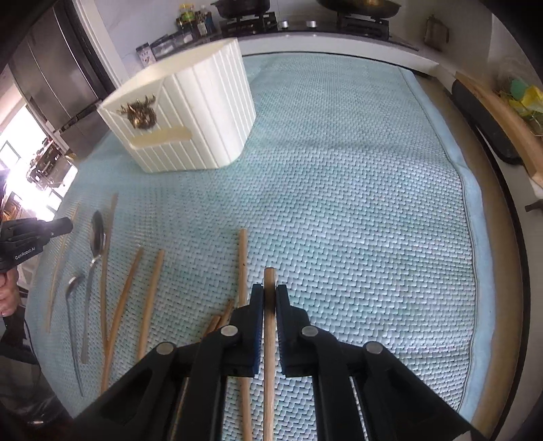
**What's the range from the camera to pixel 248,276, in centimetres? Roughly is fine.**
17 centimetres.

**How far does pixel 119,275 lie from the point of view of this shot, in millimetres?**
187 millimetres.

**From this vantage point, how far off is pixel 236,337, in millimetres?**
67 millimetres.

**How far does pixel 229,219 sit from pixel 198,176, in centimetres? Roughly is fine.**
8 centimetres.

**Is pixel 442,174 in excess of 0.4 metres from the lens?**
No.

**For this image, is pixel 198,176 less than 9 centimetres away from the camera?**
No.

